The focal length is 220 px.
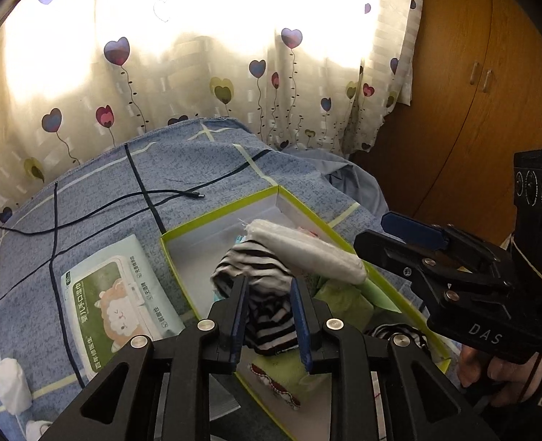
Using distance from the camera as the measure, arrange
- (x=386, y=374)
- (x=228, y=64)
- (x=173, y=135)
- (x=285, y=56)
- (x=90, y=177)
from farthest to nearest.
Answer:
(x=285, y=56) > (x=228, y=64) > (x=173, y=135) > (x=90, y=177) > (x=386, y=374)

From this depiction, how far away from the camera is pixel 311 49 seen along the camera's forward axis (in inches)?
18.96

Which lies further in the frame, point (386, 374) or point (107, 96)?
point (107, 96)

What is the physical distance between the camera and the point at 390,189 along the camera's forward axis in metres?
0.883

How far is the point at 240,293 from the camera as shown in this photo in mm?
98

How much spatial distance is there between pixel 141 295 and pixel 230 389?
10.4cm

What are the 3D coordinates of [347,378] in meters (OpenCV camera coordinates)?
(0.022, 0.045, 0.049)

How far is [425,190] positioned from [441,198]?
0.080 m

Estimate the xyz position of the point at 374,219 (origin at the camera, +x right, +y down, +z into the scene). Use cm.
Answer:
(14.5, -0.2, 28.9)

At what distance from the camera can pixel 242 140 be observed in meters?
0.392

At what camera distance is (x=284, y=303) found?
0.485ft

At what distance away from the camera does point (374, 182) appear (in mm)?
659

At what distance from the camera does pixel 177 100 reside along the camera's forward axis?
39.3 centimetres

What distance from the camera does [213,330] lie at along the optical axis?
0.231 feet

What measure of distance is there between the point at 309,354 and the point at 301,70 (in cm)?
68.2

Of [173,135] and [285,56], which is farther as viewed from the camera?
[285,56]

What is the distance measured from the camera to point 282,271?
149 mm

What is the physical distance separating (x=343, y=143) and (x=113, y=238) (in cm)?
86.6

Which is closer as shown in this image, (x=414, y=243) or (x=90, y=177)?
(x=414, y=243)

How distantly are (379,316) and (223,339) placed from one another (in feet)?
0.533

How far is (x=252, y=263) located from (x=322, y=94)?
630 millimetres

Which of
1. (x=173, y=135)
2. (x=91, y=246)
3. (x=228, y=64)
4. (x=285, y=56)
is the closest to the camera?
(x=91, y=246)

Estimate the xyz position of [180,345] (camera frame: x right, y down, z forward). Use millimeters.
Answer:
(-30, 41, 60)
